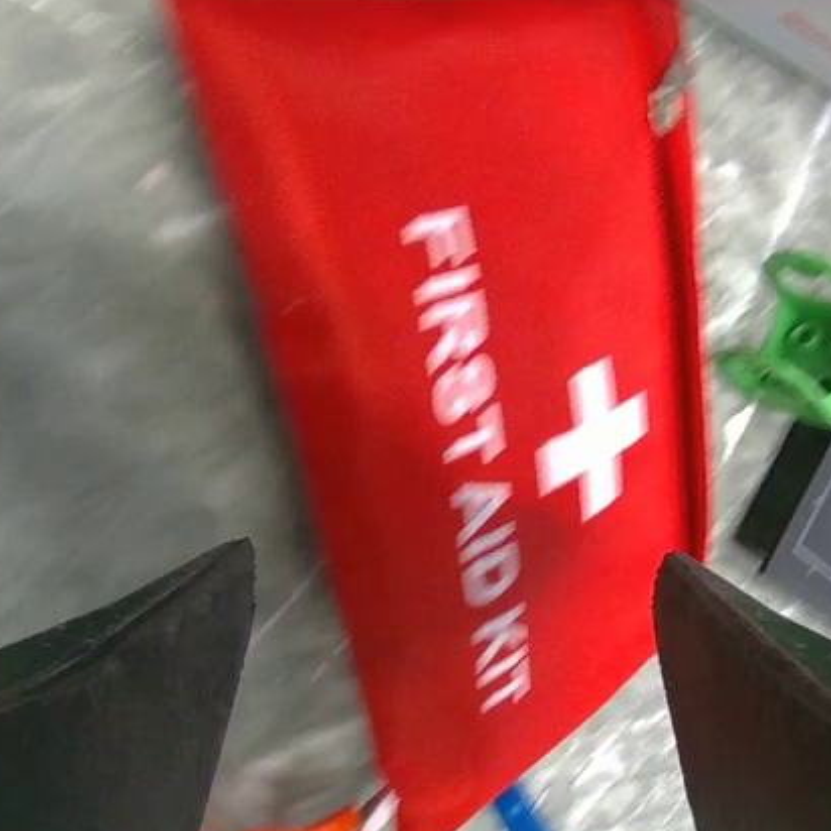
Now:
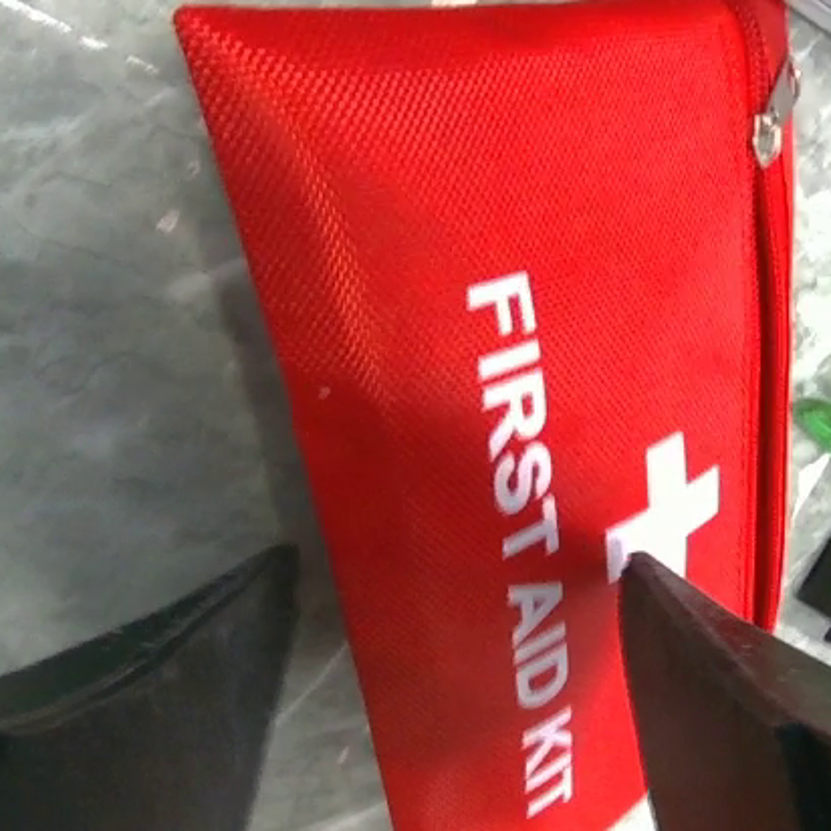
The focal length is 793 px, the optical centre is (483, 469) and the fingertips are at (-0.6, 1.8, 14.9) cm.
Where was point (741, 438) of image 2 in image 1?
[661, 369]
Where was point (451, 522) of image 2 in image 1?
[400, 432]
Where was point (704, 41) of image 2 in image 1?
[606, 28]
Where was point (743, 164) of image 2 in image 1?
[644, 131]
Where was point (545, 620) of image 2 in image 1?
[489, 521]
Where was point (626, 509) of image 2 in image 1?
[559, 424]
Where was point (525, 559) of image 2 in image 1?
[467, 465]
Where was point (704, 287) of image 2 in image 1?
[619, 234]
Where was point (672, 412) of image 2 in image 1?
[597, 340]
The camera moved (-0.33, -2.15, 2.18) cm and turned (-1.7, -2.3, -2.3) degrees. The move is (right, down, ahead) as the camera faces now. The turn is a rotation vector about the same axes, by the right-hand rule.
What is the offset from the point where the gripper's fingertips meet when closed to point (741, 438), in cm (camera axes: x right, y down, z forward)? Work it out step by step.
Match in image 1: (661, 369)
Lens distortion: small
With the camera's turn undone = (661, 369) rotated by (1.7, 2.3, 2.3) degrees = (700, 352)
Shift in y = 352 - 438 = -86 px
Pixels from centre = 352 - 469 = -117 px
Depth = (focal length · move down - pixels from centre · move ahead) / shift = (793 · (-2.15) - (-117) · 2.18) / (-86) = (-1704.95 - (-255.06)) / (-86) = -1449.89 / (-86) = 16.9 cm
Right of the camera = (x - centre x) · depth / focal length = (741 - 483) · 16.9 / 793 = 5.5 cm
Down from the camera = (y - centre y) · depth / focal length = (438 - 469) · 16.9 / 793 = -0.7 cm
Offset = (right, down, depth) - fingertips = (5.5, -0.7, 16.9) - (-0.6, 1.8, 14.9) = (6.1, -2.5, 2.0) cm
If I closed now, would that point be between the fingertips? no
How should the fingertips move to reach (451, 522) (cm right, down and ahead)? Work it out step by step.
Match in image 1: (400, 432)
Lens distortion: small
With the camera's turn undone = (400, 432) rotated by (1.7, 2.3, 2.3) degrees = (434, 406)
Shift in y = 406 - 522 = -116 px
Pixels from centre = 406 - 469 = -63 px
Depth = (focal length · move down - pixels from centre · move ahead) / shift = (793 · (-2.15) - (-63) · 2.18) / (-116) = (-1704.95 - (-137.34)) / (-116) = -1567.61 / (-116) = 13.5 cm
Right of the camera = (x - centre x) · depth / focal length = (451 - 483) · 13.5 / 793 = -0.5 cm
Down from the camera = (y - centre y) · depth / focal length = (522 - 469) · 13.5 / 793 = 0.9 cm
Offset = (right, down, depth) - fingertips = (-0.5, 0.9, 13.5) - (-0.6, 1.8, 14.9) = (0.1, -0.9, -1.4) cm
If I closed now, would that point be between the fingertips? maybe
